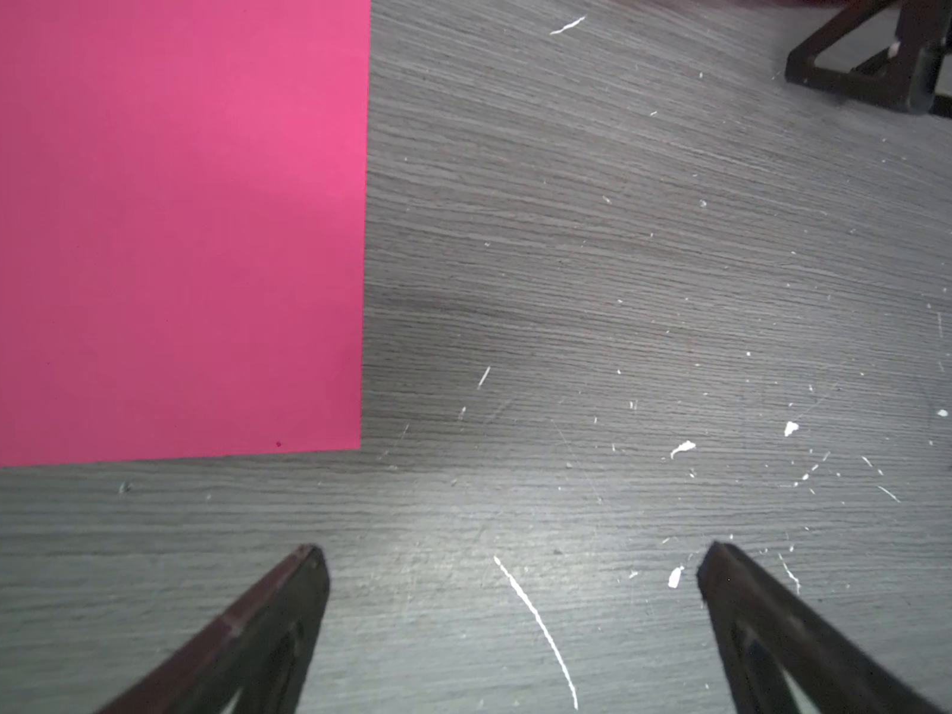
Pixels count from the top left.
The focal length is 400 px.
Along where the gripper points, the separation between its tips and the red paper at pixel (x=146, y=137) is 10.2 cm.
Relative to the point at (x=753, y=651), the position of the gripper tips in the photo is higher.
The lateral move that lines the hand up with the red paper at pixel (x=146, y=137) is 13.4 cm to the left.
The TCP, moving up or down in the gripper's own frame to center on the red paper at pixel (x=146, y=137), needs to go 8.5 cm up.
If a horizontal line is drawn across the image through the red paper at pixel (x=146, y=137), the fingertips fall below it.
